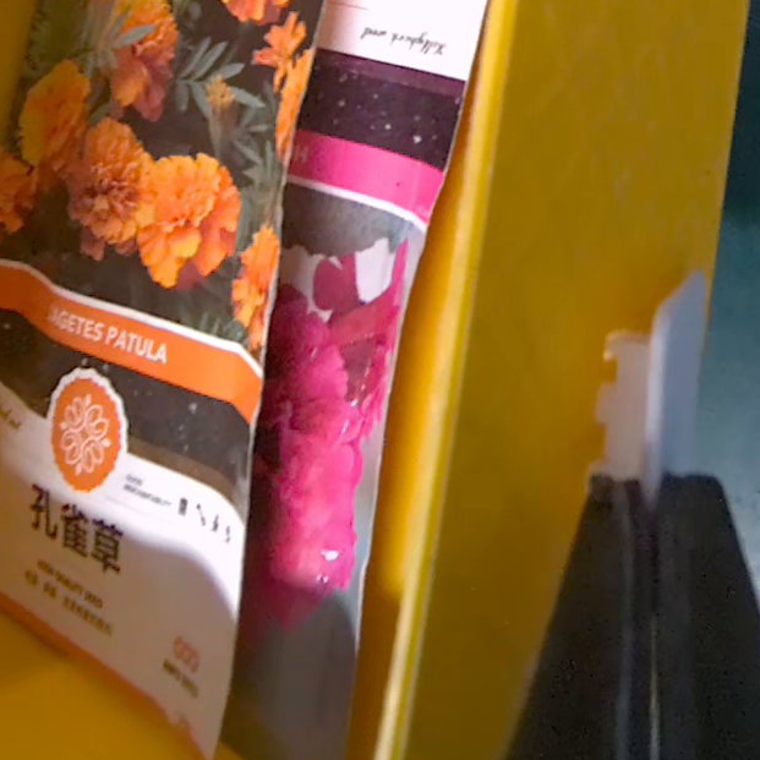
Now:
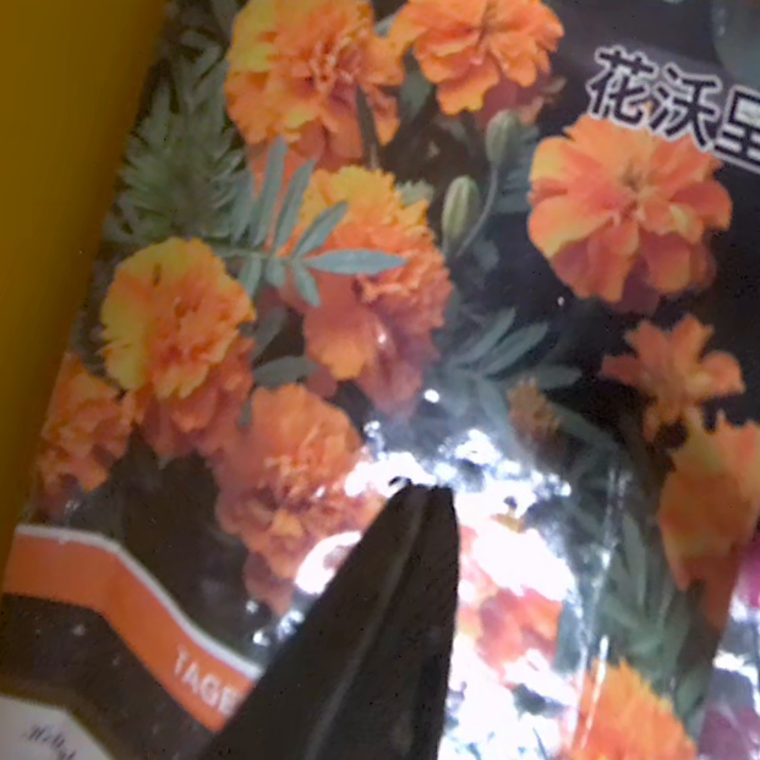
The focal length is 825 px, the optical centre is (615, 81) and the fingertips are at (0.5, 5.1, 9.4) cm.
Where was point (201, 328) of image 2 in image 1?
[67, 110]
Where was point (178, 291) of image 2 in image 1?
[57, 95]
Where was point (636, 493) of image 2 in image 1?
[270, 127]
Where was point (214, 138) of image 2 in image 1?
out of view
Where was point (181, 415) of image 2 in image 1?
[55, 163]
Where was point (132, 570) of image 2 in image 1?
[32, 274]
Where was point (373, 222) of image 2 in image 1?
[142, 10]
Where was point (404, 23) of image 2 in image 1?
out of view
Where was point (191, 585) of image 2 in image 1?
[56, 261]
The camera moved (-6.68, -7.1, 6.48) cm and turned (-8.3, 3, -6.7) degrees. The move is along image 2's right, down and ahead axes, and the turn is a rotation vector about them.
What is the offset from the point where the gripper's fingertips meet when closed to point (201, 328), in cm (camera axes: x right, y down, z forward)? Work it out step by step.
Match in image 1: (67, 110)
Lens distortion: small
With the camera's turn undone = (67, 110) rotated by (8.3, -3, 6.7) degrees = (3, -81)
Disparity in y = -81 - 328 = -409 px
Pixels from centre = -81 - 81 = -162 px
Depth = (focal length * move down - pixels from centre * move ahead) / disparity = (825 * (-7.1) - (-162) * 6.48) / (-409) = (-5857.5 - (-1049.76)) / (-409) = -4807.74 / (-409) = 11.8 cm
Right of the camera: about -5.9 cm
Down from the camera: about 3.3 cm
Offset = (right, down, depth) - fingertips = (-5.9, 3.3, 11.8) - (0.5, 5.1, 9.4) = (-6.4, -1.8, 2.4) cm
Would the fingertips close on that exact spot? no
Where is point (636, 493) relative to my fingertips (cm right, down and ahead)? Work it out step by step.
Match in image 1: (270, 127)
Lens distortion: small
With the camera's turn undone = (270, 127) rotated by (8.3, -3, 6.7) degrees = (220, -37)
Disparity in y = -37 - 493 = -530 px
Pixels from centre = -37 - 81 = -118 px
Depth = (focal length * move down - pixels from centre * move ahead) / disparity = (825 * (-7.1) - (-118) * 6.48) / (-530) = (-5857.5 - (-764.64)) / (-530) = -5092.86 / (-530) = 9.6 cm
Right of the camera: about 0.2 cm
Down from the camera: about 4.5 cm
Offset = (right, down, depth) - fingertips = (0.2, 4.5, 9.6) - (0.5, 5.1, 9.4) = (-0.3, -0.6, 0.2) cm
Would the fingertips close on that exact spot? yes
